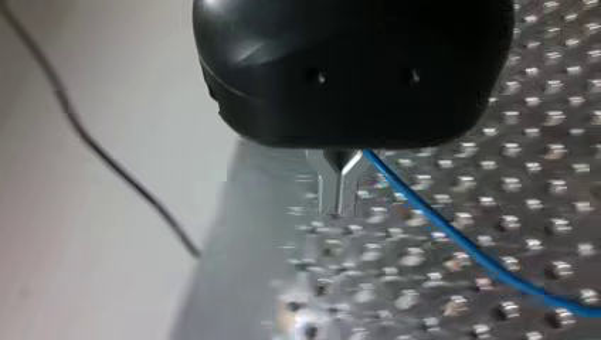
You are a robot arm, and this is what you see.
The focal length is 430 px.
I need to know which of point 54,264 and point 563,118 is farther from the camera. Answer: Point 54,264.
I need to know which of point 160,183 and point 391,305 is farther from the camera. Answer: Point 160,183.
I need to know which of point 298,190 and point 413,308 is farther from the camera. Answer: Point 298,190.
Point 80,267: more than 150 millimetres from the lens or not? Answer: Yes.
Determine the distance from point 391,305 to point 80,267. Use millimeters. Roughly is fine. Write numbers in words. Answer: One hundred eighty-two millimetres.
